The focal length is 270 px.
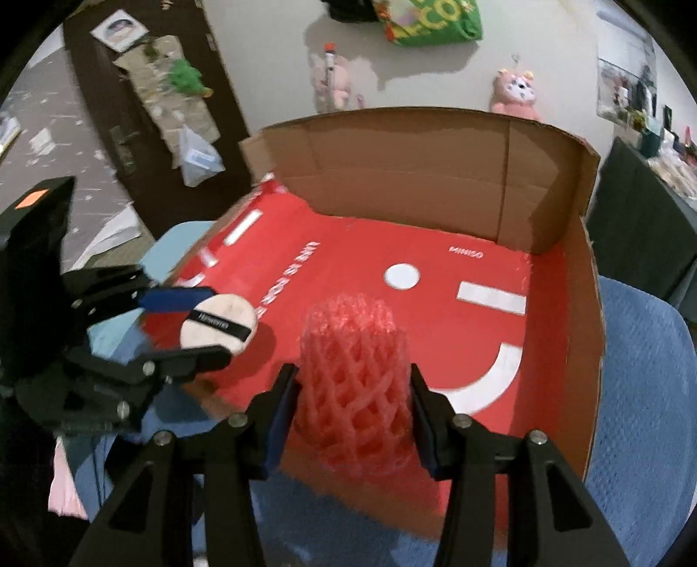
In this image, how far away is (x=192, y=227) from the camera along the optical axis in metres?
0.473

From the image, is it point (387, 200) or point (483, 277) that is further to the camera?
point (387, 200)

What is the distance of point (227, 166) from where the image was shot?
1246 mm

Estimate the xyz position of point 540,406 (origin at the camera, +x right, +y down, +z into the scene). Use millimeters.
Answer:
(128, 69, 136)

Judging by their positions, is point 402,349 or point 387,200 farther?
point 387,200

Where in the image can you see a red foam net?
(355, 380)

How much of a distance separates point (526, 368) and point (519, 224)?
0.459 ft

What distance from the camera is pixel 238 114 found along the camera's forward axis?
1160mm

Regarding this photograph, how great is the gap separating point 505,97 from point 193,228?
1.018 meters

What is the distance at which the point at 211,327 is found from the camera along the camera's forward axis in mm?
150

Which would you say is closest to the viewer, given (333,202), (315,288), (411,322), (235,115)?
(411,322)

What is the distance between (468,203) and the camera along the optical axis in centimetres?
23.2

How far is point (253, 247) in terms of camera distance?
299 millimetres

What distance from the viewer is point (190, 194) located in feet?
3.621

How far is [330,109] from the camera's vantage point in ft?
2.918

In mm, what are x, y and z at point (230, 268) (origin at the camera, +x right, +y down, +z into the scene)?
(-136, -39, 282)

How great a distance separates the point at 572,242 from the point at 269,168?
0.349 meters

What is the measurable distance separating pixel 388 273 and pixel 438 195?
0.097 metres
